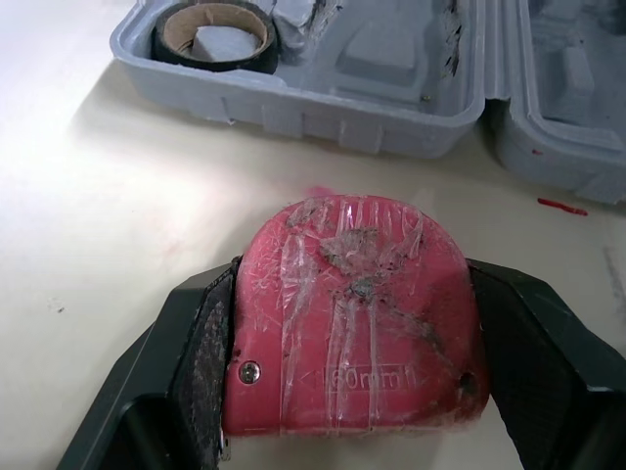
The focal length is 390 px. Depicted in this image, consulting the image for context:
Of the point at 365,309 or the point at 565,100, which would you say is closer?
the point at 365,309

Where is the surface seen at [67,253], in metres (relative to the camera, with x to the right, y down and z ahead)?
(-0.067, 0.003, 0.103)

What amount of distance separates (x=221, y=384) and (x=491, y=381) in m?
0.06

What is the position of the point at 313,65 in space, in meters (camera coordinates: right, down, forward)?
(-0.001, -0.063, 0.138)

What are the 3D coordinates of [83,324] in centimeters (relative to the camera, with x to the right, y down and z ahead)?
(-5.7, 2.0, 9.3)

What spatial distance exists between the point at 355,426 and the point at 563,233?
8.8 centimetres

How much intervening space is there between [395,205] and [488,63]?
2.47 inches

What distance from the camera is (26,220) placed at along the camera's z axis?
0.350 feet

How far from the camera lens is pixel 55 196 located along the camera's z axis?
0.11 meters

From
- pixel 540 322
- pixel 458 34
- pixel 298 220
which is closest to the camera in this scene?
pixel 540 322

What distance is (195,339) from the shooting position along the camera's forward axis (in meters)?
0.07

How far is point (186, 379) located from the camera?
6.1cm

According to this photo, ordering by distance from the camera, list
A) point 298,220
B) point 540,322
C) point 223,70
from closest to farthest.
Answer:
1. point 540,322
2. point 298,220
3. point 223,70

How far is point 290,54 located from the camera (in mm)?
136

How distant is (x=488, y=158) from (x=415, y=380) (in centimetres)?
8.5

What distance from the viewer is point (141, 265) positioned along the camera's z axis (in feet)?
0.33

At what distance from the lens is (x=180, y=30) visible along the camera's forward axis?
0.13 meters

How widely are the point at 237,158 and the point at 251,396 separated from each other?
7.4 centimetres

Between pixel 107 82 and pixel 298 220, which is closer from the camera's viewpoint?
pixel 298 220

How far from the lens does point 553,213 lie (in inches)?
4.69

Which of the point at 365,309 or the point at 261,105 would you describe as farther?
the point at 261,105

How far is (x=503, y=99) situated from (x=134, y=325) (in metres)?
0.12

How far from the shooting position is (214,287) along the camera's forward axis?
0.266ft
